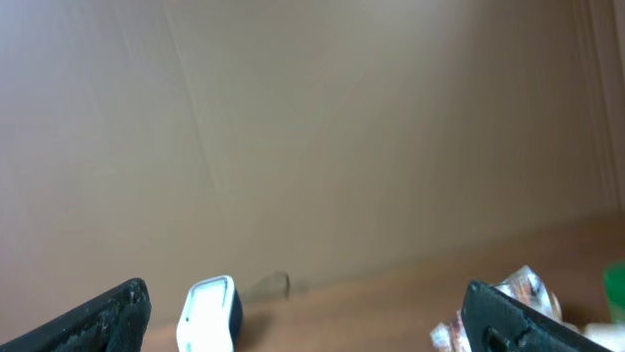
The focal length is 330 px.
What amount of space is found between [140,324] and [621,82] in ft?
2.647

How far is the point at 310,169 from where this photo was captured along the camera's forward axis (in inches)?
25.19

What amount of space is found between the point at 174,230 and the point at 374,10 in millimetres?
582

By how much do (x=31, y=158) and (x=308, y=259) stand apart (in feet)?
2.010

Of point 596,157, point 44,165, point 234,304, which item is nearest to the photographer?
point 234,304

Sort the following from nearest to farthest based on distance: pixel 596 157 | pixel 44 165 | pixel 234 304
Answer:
pixel 234 304
pixel 596 157
pixel 44 165

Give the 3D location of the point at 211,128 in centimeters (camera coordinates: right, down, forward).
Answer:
(-19.8, -9.4, 63.6)

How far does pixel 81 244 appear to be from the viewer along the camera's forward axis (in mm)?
685

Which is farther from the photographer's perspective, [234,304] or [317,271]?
[317,271]

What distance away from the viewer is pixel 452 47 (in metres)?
0.593

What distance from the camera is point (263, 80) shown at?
24.32 inches

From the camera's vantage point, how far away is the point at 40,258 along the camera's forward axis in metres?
0.693

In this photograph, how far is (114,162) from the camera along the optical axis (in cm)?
65.5

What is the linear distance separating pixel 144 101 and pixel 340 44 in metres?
0.396

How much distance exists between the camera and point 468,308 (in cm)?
9.3

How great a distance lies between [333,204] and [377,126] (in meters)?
0.174

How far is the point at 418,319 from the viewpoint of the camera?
47.5 centimetres

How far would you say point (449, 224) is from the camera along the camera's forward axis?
0.643 metres

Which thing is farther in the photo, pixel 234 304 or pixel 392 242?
pixel 392 242

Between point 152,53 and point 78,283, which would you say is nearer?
point 152,53

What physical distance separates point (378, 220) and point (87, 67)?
648mm

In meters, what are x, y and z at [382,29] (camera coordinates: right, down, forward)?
(0.127, -0.267, 0.594)

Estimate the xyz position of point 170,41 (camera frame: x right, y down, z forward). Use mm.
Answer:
(-272, -256, 613)
